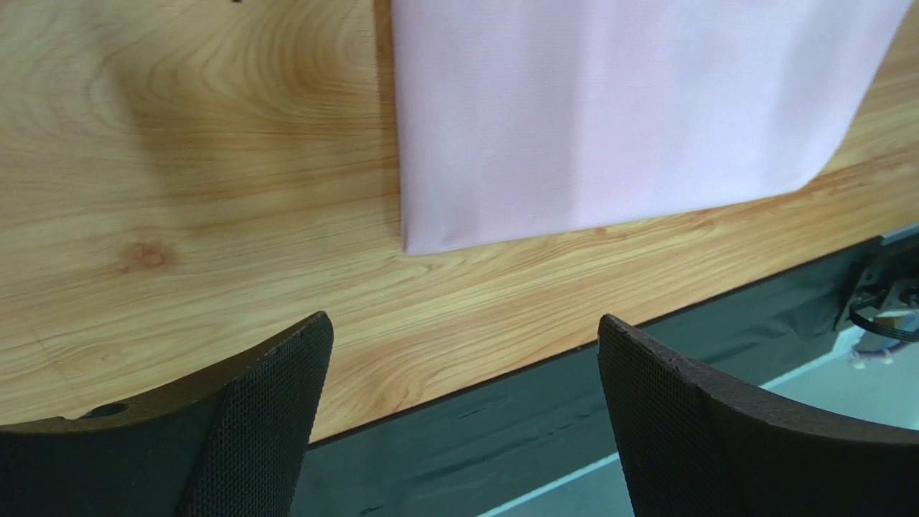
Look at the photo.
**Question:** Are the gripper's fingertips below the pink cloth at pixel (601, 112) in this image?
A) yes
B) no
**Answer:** A

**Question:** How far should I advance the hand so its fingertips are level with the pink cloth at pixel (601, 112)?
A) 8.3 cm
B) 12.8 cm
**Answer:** A

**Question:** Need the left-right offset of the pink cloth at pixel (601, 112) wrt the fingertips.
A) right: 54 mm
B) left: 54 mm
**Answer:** A

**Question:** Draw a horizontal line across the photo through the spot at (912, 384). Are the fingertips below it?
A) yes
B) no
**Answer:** B

